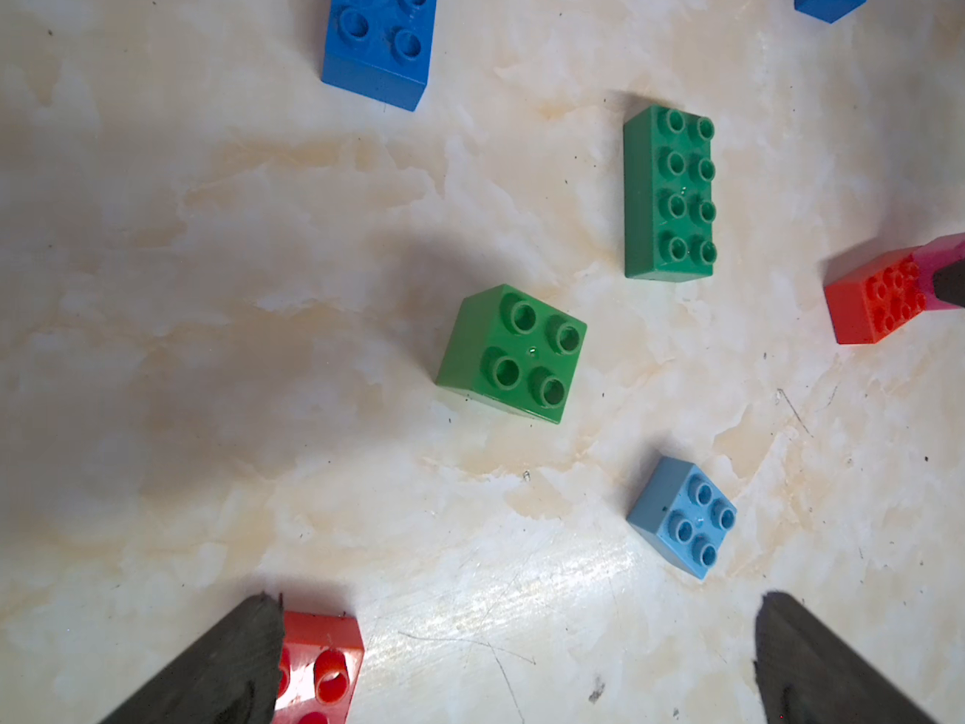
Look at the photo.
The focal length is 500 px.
If a right-to-left scan line sweeps across the photo, does it pass the gripper after or before the light blue brick at column 681, row 506?
Answer:
after
Starting at the middle of the photo, does the path to the light blue brick at column 681, row 506 head towards or away from the right border?
Answer:
towards
